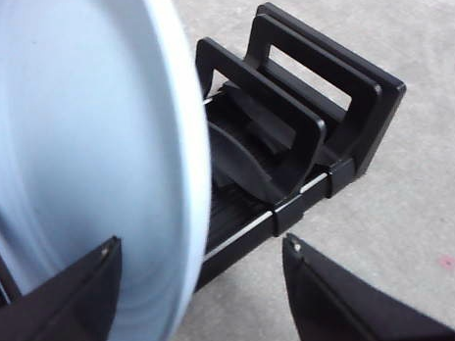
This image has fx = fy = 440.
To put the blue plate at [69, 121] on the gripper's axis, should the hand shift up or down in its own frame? up
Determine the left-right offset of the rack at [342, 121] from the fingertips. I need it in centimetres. right 8.9
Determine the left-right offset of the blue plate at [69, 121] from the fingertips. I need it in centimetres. left 5.0
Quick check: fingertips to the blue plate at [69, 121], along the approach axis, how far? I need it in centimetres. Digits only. 4.5
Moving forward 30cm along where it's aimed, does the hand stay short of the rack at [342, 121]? No
